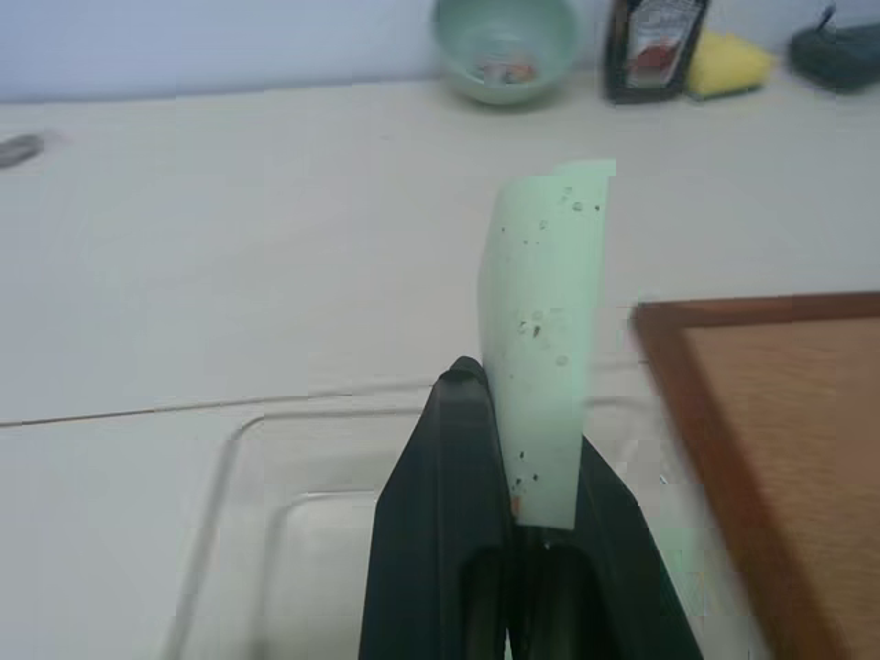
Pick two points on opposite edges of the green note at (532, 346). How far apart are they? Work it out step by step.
True size ≈ 4.2 cm
Edges: (515, 498), (553, 171)
Apparent size = √((553 − 515)² + (498 − 171)²) = 329 px
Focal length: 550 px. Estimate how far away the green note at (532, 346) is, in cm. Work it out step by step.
Distance = focal length × true size / apparent size = 550 × 4.2 / 329 = 7.0 cm
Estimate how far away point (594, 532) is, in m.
0.060
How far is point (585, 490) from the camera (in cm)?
6.4
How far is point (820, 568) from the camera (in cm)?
19.0
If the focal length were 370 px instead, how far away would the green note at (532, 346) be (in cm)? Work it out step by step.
Distance = focal length × true size / apparent size = 370 × 4.2 / 329 = 4.7 cm
